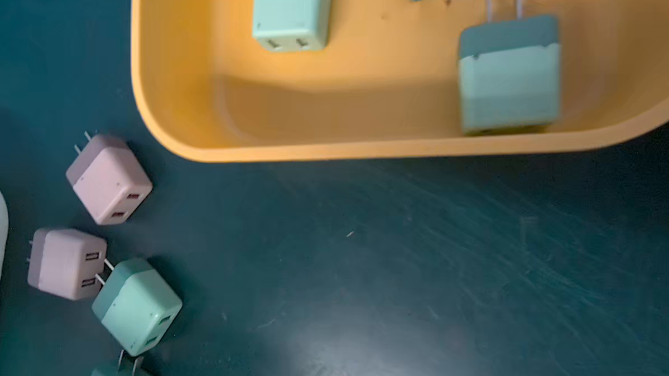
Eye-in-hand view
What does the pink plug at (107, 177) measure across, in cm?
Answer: 4.6
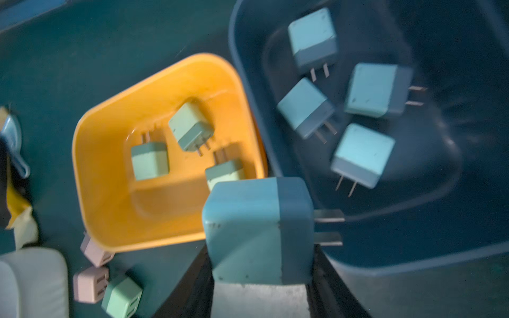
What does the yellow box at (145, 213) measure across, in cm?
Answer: 16.4
